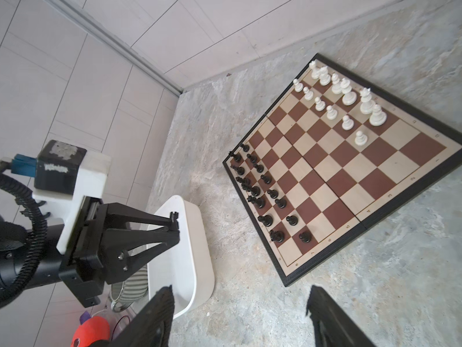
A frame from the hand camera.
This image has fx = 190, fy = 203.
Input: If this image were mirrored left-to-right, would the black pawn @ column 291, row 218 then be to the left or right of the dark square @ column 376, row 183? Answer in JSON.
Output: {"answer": "right"}
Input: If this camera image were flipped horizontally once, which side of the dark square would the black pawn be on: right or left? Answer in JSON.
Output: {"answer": "right"}
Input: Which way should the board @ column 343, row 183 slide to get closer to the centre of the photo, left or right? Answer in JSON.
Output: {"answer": "left"}
